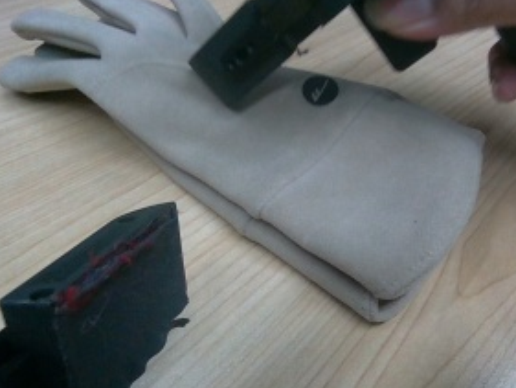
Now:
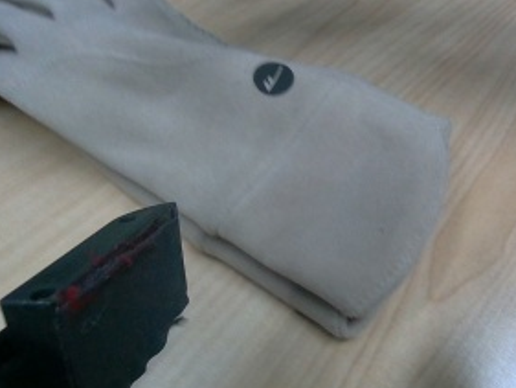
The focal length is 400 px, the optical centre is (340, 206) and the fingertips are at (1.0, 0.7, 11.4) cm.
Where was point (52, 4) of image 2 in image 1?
[137, 21]
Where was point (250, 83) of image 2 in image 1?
[299, 94]
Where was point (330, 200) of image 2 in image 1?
[366, 194]
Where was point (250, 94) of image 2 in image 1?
[299, 103]
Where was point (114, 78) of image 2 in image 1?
[181, 83]
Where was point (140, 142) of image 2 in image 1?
[197, 138]
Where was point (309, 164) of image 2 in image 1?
[350, 161]
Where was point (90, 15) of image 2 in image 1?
[167, 33]
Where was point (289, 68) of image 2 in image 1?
[334, 82]
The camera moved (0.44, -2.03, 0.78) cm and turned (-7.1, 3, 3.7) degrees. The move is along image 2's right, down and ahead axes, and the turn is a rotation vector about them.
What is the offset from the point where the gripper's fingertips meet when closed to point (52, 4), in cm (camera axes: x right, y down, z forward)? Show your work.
Same point in image 1: (137, 21)
Lens distortion: small
With the camera's turn undone = (137, 21) rotated by (7.1, -3, -3.7) degrees = (80, -34)
Shift in y = -34 - 4 = -38 px
Pixels from centre = -34 - 206 = -240 px
Depth = (focal length * move down - pixels from centre * move ahead) / shift = (400 * (-2.03) - (-240) * 0.78) / (-38) = (-812 - (-187.2)) / (-38) = -624.8 / (-38) = 16.4 cm
Right of the camera = (x - centre x) * depth / focal length = (52 - 340) * 16.4 / 400 = -11.8 cm
Down from the camera = (y - centre y) * depth / focal length = (4 - 206) * 16.4 / 400 = -8.3 cm
From the fingertips = (right, down, depth) - fingertips = (-11.8, -8.3, 16.4) - (1.0, 0.7, 11.4) = (-12.8, -9.0, 5.0) cm
Would the fingertips close on that exact spot? no
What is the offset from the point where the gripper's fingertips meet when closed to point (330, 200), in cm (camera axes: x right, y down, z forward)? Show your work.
Same point in image 1: (366, 194)
Lens distortion: small
With the camera's turn undone = (366, 194) rotated by (7.1, -3, -3.7) degrees = (343, 143)
Shift in y = 143 - 200 = -57 px
Pixels from centre = 143 - 206 = -63 px
Depth = (focal length * move down - pixels from centre * move ahead) / shift = (400 * (-2.03) - (-63) * 0.78) / (-57) = (-812 - (-49.14)) / (-57) = -762.86 / (-57) = 13.4 cm
Right of the camera = (x - centre x) * depth / focal length = (330 - 340) * 13.4 / 400 = -0.3 cm
Down from the camera = (y - centre y) * depth / focal length = (200 - 206) * 13.4 / 400 = -0.2 cm
From the fingertips = (right, down, depth) - fingertips = (-0.3, -0.2, 13.4) - (1.0, 0.7, 11.4) = (-1.3, -0.9, 2.0) cm
Would the fingertips close on that exact spot? no
